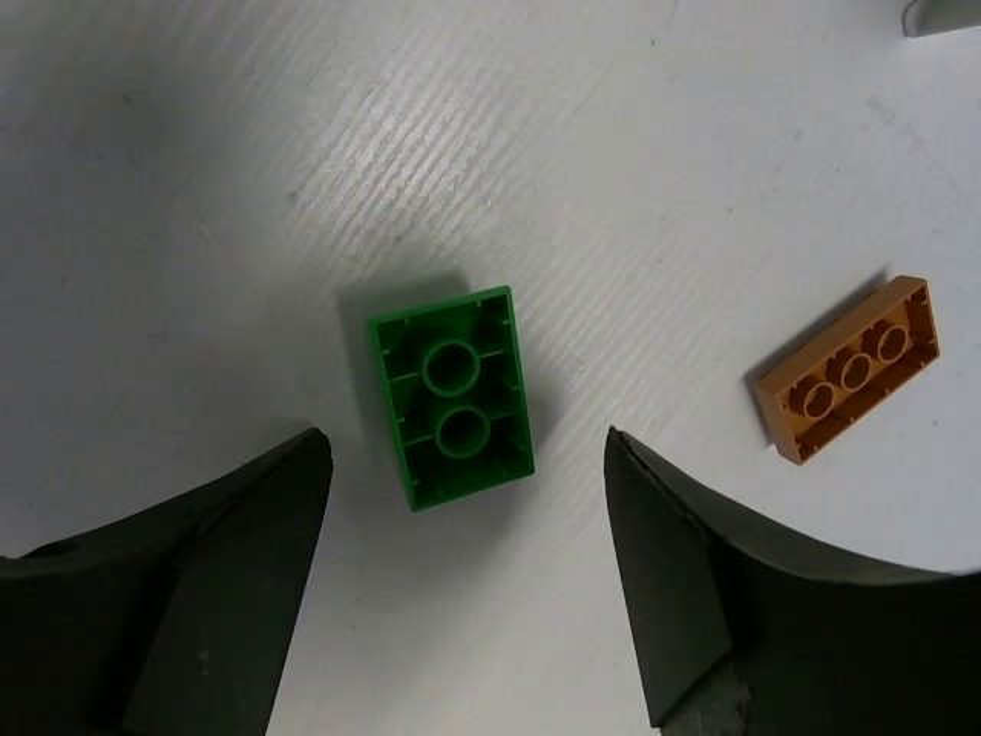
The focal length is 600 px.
> Seen from the camera, does reaching the orange lego at column 848, row 368 from its right put the hand between the dark green lego at column 452, row 399 and the orange lego at column 848, row 368?
no
> Looking at a transparency of this image from the side where it reads correctly, is the orange lego at column 848, row 368 to the left or right?
right
